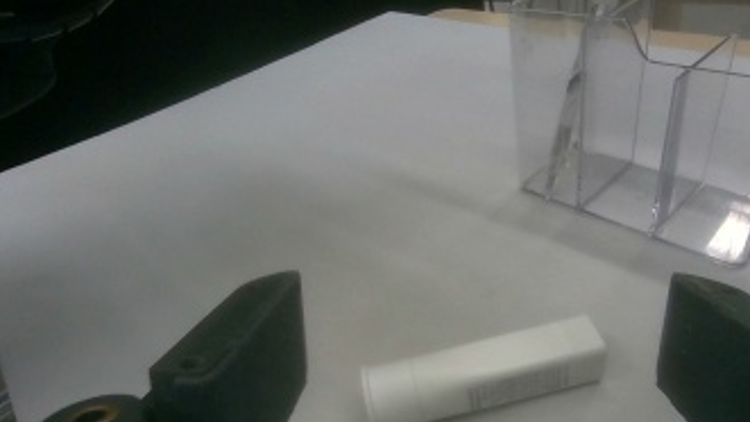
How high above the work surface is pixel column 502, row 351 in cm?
About 2.2 cm
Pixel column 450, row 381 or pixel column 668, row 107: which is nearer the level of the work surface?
Pixel column 450, row 381
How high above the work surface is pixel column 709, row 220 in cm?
About 2.2 cm
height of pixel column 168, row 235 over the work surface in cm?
About 0.0 cm
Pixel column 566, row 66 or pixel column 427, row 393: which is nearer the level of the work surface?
Pixel column 427, row 393
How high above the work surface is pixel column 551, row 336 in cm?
About 2.1 cm
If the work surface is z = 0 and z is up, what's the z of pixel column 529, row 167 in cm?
About 1.7 cm
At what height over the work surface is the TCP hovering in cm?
About 8.7 cm
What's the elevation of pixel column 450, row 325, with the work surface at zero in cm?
About 0.0 cm
